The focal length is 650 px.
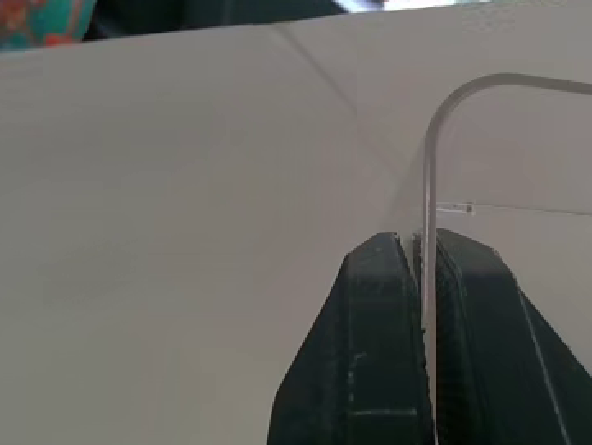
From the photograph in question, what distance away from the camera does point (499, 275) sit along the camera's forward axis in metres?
0.08

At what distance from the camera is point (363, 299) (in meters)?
0.07

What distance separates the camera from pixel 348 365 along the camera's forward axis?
0.209 feet

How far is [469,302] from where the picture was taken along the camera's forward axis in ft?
0.24

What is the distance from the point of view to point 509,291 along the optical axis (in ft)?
0.24

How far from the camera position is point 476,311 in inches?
2.79

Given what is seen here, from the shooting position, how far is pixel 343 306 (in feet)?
0.24

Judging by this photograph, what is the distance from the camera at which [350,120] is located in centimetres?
31.3
